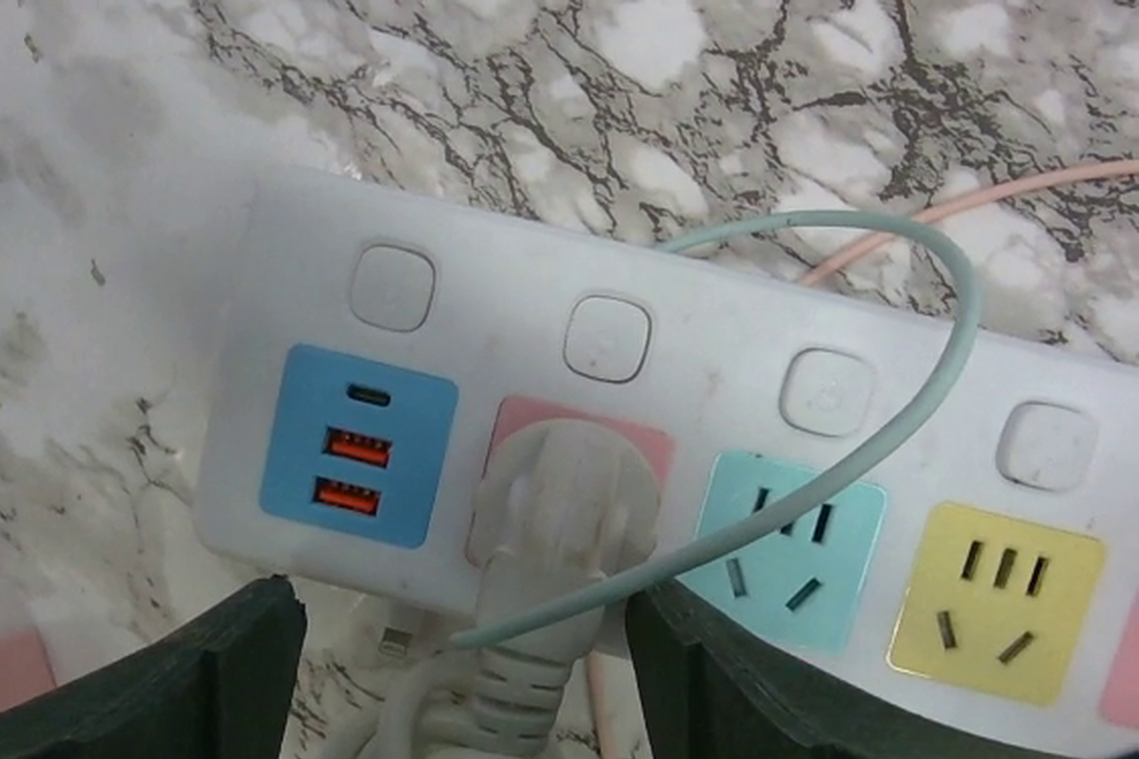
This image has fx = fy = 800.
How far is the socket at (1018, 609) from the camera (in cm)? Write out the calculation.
Real span ≈ 3.4 cm
Edges: (911, 581), (1081, 626)
Apparent span = √((1081 − 911)² + (626 − 581)²) = 176 px
Distance from the camera = focal length × real span ÷ apparent span = 800 × 3.4 ÷ 176 = 15.5 cm
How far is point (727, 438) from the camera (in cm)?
15.0
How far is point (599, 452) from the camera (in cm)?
13.2
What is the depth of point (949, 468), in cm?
14.8
